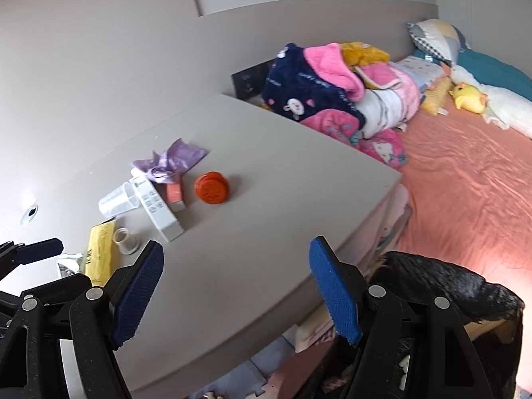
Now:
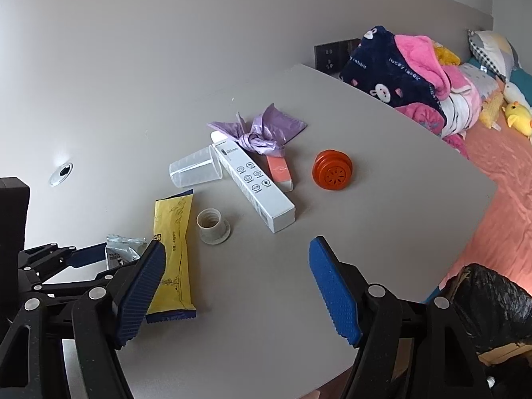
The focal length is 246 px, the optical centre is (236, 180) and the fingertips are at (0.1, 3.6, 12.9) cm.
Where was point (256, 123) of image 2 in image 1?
[163, 158]
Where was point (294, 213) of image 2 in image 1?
[179, 225]
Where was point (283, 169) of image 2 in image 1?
[176, 193]
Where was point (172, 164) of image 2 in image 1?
[102, 199]
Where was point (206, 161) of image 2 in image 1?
[122, 194]
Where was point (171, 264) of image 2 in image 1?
[97, 269]
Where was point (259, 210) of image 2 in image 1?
[156, 226]
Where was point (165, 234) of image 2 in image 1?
[94, 249]
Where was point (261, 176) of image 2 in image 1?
[157, 200]
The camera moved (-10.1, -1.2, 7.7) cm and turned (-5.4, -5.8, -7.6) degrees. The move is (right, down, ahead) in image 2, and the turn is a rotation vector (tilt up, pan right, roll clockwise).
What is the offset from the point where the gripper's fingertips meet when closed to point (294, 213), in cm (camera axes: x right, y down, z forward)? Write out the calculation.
In image 1: (179, 225)
Lens distortion: small
Without the rotation = (179, 225) rotated by (5.4, 5.8, 7.6) degrees = (201, 195)
Disparity in x = 201 - 294 = -93 px
Pixels from centre = 201 - 236 = -35 px
Depth = (focal length * move right - pixels from centre * move ahead) / disparity = (246 * (-10.1) - (-35) * 7.7) / (-93) = (-2484.6 - (-269.5)) / (-93) = -2215.1 / (-93) = 23.8 cm
Right of the camera = (x - centre x) * depth / focal length = (294 - 236) * 23.8 / 246 = 5.6 cm
Down from the camera = (y - centre y) * depth / focal length = (213 - 180) * 23.8 / 246 = 3.2 cm
From the fingertips = (right, down, depth) - fingertips = (5.6, 3.2, 23.8) - (0.1, 3.6, 12.9) = (5.5, -0.4, 10.9) cm
Is that point where the fingertips would close? no
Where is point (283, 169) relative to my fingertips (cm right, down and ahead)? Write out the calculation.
In image 1: (176, 193)
Lens distortion: small
Without the rotation = (176, 193) rotated by (5.4, 5.8, 7.6) degrees = (202, 164)
Disparity in x = 202 - 283 = -81 px
Pixels from centre = 202 - 236 = -34 px
Depth = (focal length * move right - pixels from centre * move ahead) / disparity = (246 * (-10.1) - (-34) * 7.7) / (-81) = (-2484.6 - (-261.8)) / (-81) = -2222.8 / (-81) = 27.4 cm
Right of the camera = (x - centre x) * depth / focal length = (283 - 236) * 27.4 / 246 = 5.2 cm
Down from the camera = (y - centre y) * depth / focal length = (169 - 180) * 27.4 / 246 = -1.2 cm
From the fingertips = (right, down, depth) - fingertips = (5.2, -1.2, 27.4) - (0.1, 3.6, 12.9) = (5.1, -4.8, 14.5) cm
Is that point where the fingertips would close? no
